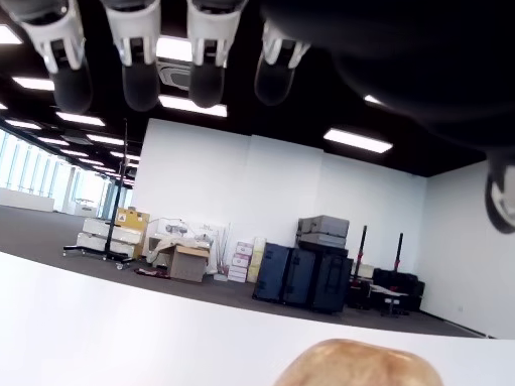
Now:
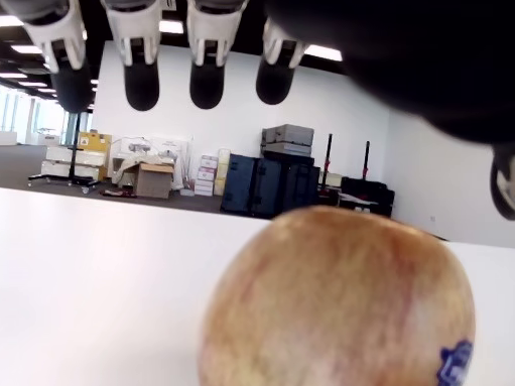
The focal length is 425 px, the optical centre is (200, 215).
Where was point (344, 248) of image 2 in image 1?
[357, 372]
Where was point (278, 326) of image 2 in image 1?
out of view
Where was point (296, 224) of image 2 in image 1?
[328, 352]
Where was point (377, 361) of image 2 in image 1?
out of view
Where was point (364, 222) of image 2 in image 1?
[371, 352]
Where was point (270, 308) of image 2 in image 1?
out of view
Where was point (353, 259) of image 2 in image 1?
[362, 379]
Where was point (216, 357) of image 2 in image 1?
out of view
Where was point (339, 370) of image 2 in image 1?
out of view
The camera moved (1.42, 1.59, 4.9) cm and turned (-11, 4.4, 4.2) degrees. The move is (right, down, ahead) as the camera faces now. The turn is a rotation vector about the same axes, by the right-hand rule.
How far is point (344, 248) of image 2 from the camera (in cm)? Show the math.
In image 1: (357, 372)
Lens distortion: too large to triangulate
Depth by eye ≈ 8.4 cm
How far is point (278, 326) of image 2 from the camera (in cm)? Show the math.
In image 1: out of view, so can't triangulate
Depth by eye ≈ 8.1 cm
